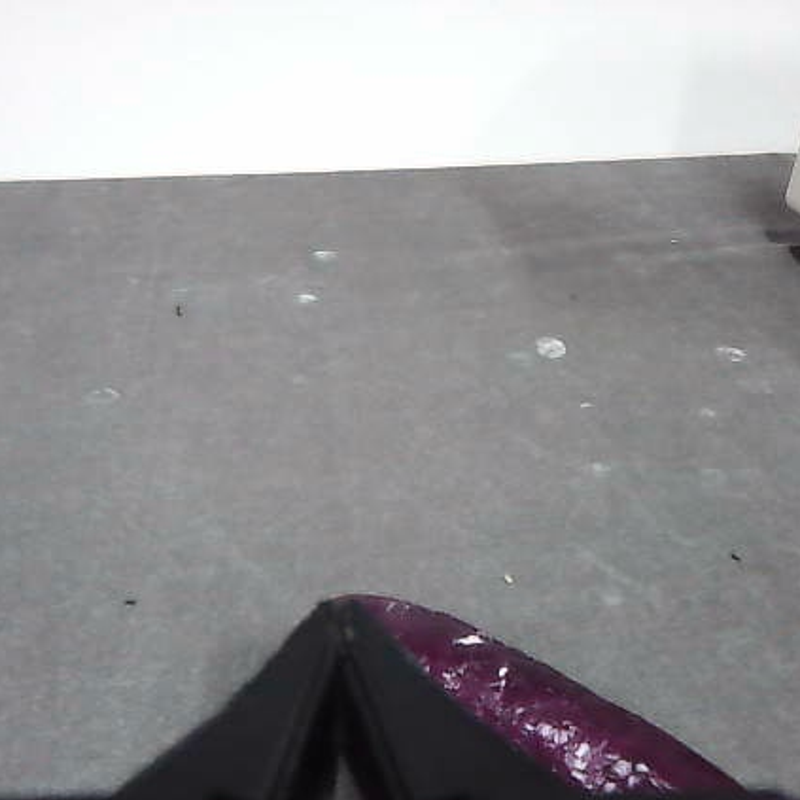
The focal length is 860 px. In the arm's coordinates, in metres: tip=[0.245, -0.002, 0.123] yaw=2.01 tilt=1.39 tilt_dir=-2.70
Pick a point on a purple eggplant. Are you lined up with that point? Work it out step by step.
Purple eggplant: at (551, 712)
Spot straight below the gripper: below the image
Offset right in the image ≈ 0.050 m
Offset up in the image ≈ 0.057 m
Image right, in the arm's axes = (cos(yaw), sin(yaw)) = (cos(2.01), sin(2.01)) = (-0.425, 0.905)
Image up, in the arm's axes = (-sin(yaw), cos(yaw)) = (-0.905, -0.425)
Move = offset right × image right + offset up × image up = 0.050 × (-0.425, 0.905) + 0.057 × (-0.905, -0.425) = (-0.073, 0.021) m
Goal = tip + move = (0.245, -0.002) + (-0.073, 0.021) = (0.172, 0.019) m
Length of the move = √((-0.073)² + 0.021²) = 0.076 m
Lined up (within 0.02 m)? 0.076 ≥ 0.02, so no
